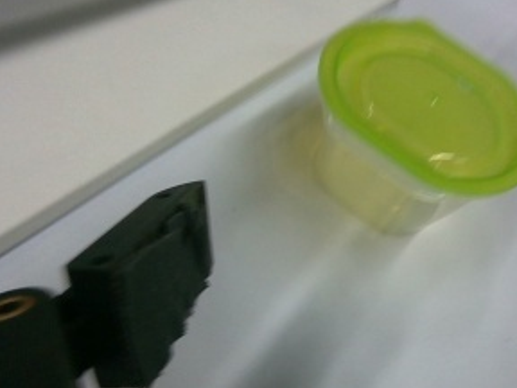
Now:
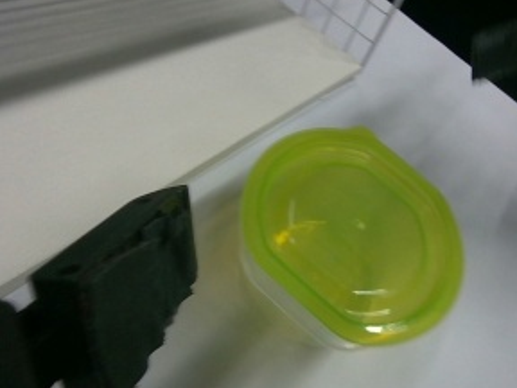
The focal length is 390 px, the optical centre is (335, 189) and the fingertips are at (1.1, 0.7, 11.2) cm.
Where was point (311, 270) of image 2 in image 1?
[396, 137]
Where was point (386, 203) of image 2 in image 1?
[453, 86]
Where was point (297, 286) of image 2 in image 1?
[384, 142]
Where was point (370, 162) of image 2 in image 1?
[432, 50]
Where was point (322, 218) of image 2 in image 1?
[394, 100]
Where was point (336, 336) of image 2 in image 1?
[430, 186]
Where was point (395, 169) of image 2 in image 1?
[457, 55]
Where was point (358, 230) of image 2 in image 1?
[430, 109]
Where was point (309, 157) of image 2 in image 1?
[372, 44]
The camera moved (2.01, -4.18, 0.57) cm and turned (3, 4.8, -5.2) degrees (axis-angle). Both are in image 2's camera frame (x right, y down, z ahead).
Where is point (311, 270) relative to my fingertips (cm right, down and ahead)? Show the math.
In image 1: (396, 137)
Lens distortion: small
With the camera's turn undone = (396, 137) rotated by (-3, -4.8, 5.2) degrees = (366, 162)
Disparity in y = 162 − 270 = -108 px
Pixels from centre = 162 − 189 = -27 px
Depth = (focal length × move down − pixels from centre × move ahead) ÷ disparity = (390 × (-4.18) − (-27) × 0.57) ÷ (-108) = (-1630.2 − (-15.39)) ÷ (-108) = -1614.81 ÷ (-108) = 15.0 cm
Right of the camera = (x − centre x) × depth ÷ focal length = (311 − 335) × 15.0 ÷ 390 = -0.9 cm
Down from the camera = (y − centre y) × depth ÷ focal length = (270 − 189) × 15.0 ÷ 390 = 3.1 cm
From the fingertips = (right, down, depth) − fingertips = (-0.9, 3.1, 15.0) − (1.1, 0.7, 11.2) = (-2.0, 2.4, 3.8) cm
Would closing now pinch that exact spot? no
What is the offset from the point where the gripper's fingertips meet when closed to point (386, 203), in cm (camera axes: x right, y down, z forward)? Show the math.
In image 1: (453, 86)
Lens distortion: small
With the camera's turn undone = (453, 86) rotated by (-3, -4.8, 5.2) degrees = (425, 119)
Disparity in y = 119 − 203 = -84 px
Pixels from centre = 119 − 189 = -70 px
Depth = (focal length × move down − pixels from centre × move ahead) ÷ disparity = (390 × (-4.18) − (-70) × 0.57) ÷ (-84) = (-1630.2 − (-39.9)) ÷ (-84) = -1590.3 ÷ (-84) = 18.9 cm
Right of the camera = (x − centre x) × depth ÷ focal length = (386 − 335) × 18.9 ÷ 390 = 2.5 cm
Down from the camera = (y − centre y) × depth ÷ focal length = (203 − 189) × 18.9 ÷ 390 = 0.7 cm
From the fingertips = (right, down, depth) − fingertips = (2.5, 0.7, 18.9) − (1.1, 0.7, 11.2) = (1.4, 0.0, 7.7) cm
Would closing now pinch that exact spot? no
